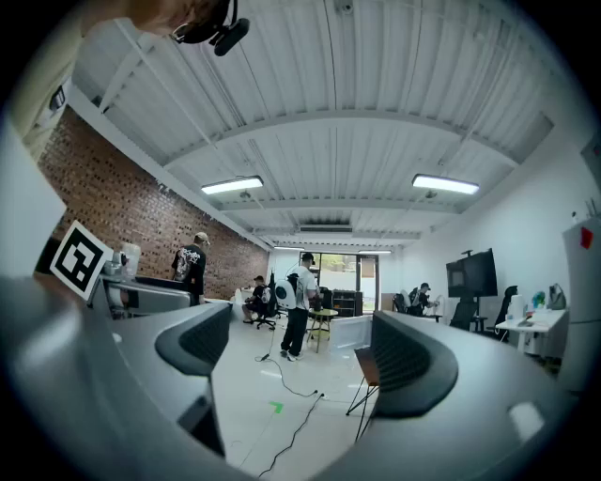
Q1. What's the distance from my viewpoint to the spot at [429, 205]? In meters, please.
A1. In this image, the depth of the spot at [429, 205] is roughly 2.56 metres.

Q2. i need the depth for the spot at [353, 201]
In meters, please.
A2. The distance from the camera to the spot at [353, 201] is 2.98 metres.

Q3. Tell me the distance from the camera to the spot at [386, 206]. In meters, please.
A3. The spot at [386, 206] is at a depth of 2.80 metres.

